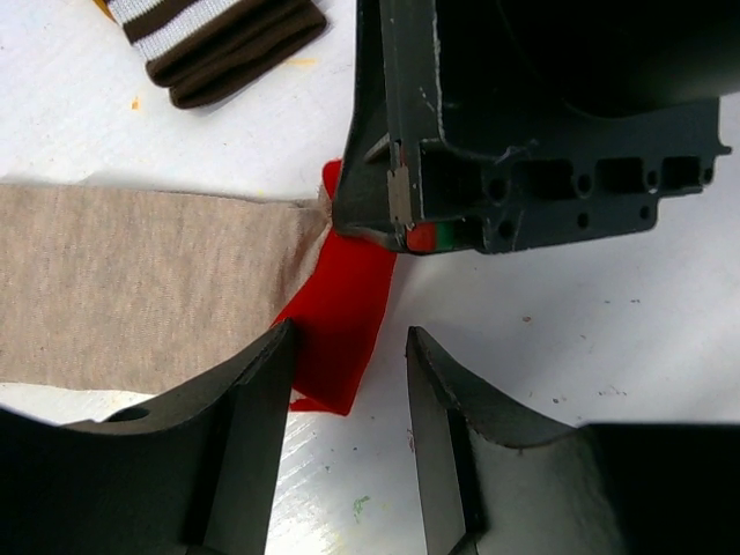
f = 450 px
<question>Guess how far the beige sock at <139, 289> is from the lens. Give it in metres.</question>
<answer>Approximately 0.183 metres.</answer>
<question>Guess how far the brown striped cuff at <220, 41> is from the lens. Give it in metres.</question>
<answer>Approximately 0.175 metres.</answer>
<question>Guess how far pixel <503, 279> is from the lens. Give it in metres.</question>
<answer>Approximately 0.169 metres.</answer>
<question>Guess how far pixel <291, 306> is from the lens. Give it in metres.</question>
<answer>Approximately 0.161 metres.</answer>
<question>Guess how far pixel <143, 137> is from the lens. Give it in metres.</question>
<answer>Approximately 0.187 metres.</answer>
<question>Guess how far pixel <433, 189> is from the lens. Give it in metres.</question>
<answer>Approximately 0.068 metres.</answer>
